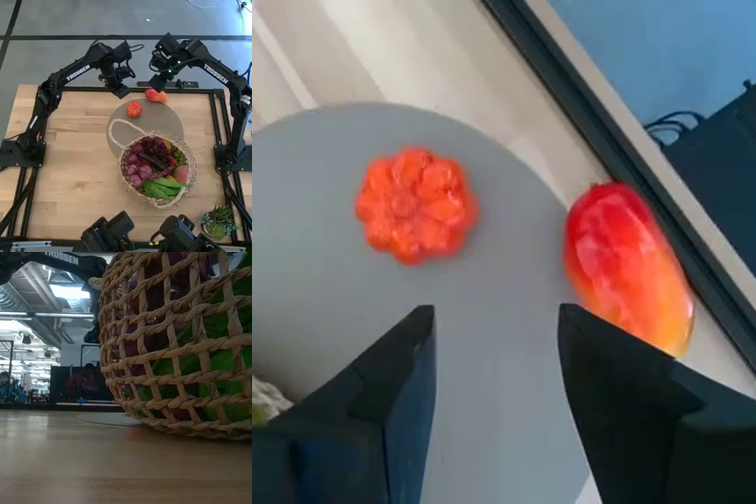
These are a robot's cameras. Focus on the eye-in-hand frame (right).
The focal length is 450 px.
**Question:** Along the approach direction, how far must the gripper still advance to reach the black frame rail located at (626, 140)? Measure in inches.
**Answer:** about 8.5 in

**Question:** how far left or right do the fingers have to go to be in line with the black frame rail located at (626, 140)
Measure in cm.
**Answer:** 10.6 cm to the right

